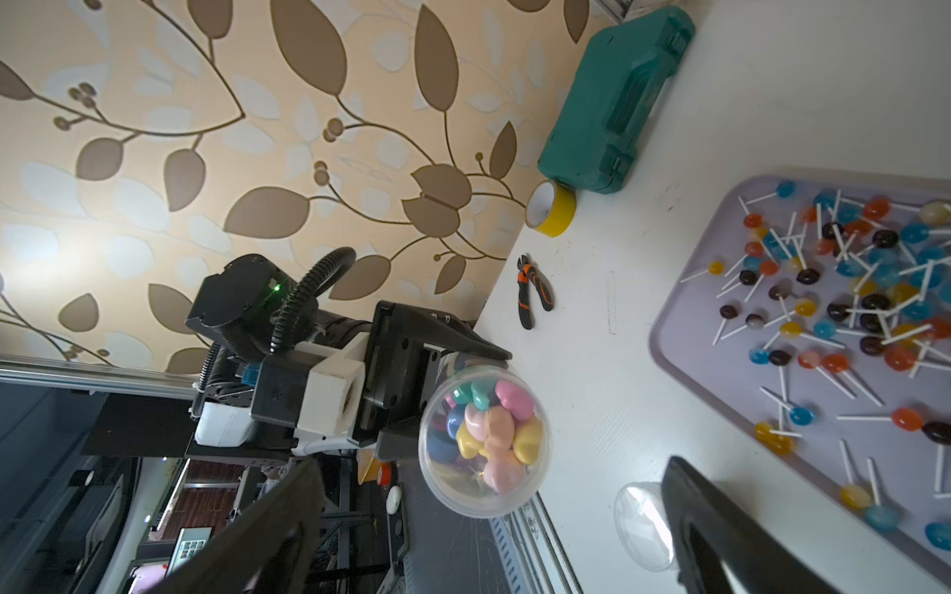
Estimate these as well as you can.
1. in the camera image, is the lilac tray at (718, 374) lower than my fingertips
No.
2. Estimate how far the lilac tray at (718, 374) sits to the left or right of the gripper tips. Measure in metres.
My estimate is 0.235 m right.
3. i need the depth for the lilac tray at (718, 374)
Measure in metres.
Approximately 0.337 m.
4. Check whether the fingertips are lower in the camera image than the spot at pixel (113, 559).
No.
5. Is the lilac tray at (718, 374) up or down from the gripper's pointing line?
Shift down.
